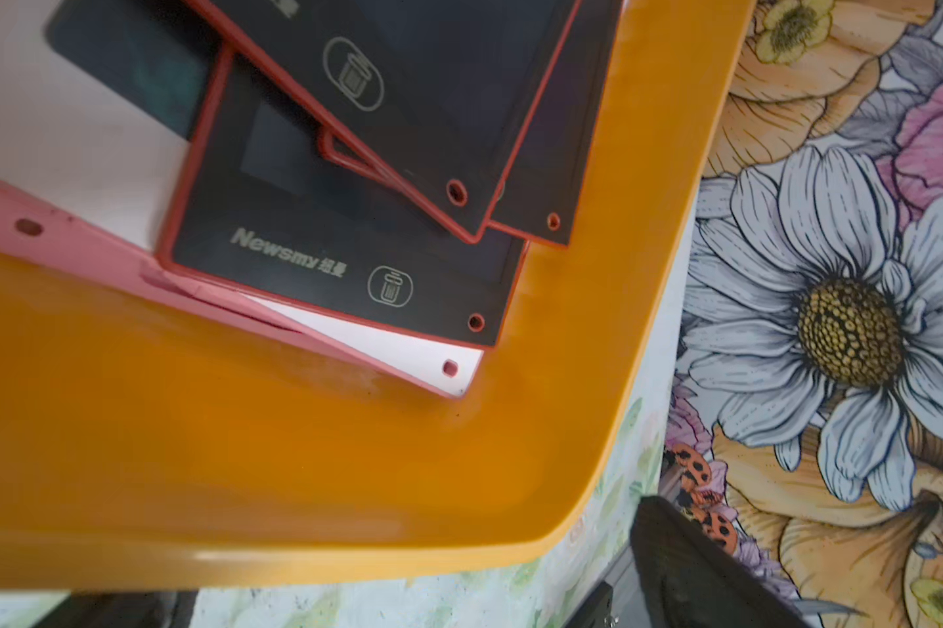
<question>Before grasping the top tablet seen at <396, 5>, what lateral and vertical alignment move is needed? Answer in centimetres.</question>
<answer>left by 0.8 / up by 9.6</answer>
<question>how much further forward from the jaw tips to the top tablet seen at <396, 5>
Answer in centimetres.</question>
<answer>8.8</answer>
